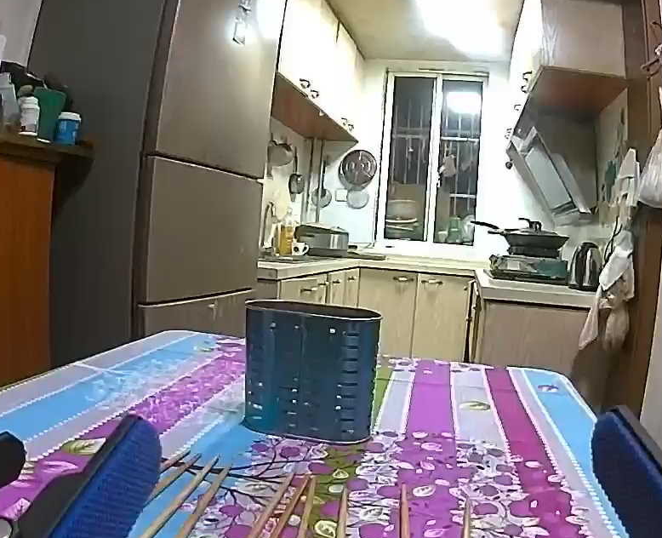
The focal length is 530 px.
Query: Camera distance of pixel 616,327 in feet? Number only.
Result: 5.0
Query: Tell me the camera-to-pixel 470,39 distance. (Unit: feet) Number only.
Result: 10.4
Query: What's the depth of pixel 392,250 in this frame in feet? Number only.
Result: 12.8
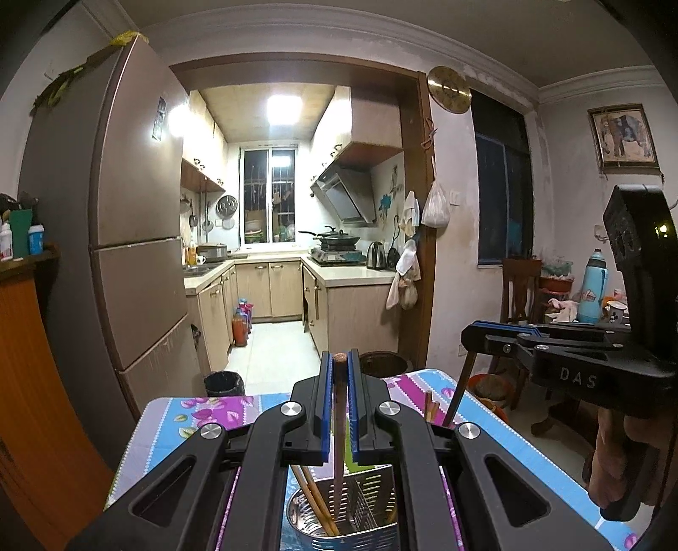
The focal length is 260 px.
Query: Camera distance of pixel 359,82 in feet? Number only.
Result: 4.1
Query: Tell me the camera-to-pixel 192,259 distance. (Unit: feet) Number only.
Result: 8.0
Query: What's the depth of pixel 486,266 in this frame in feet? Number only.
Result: 5.0
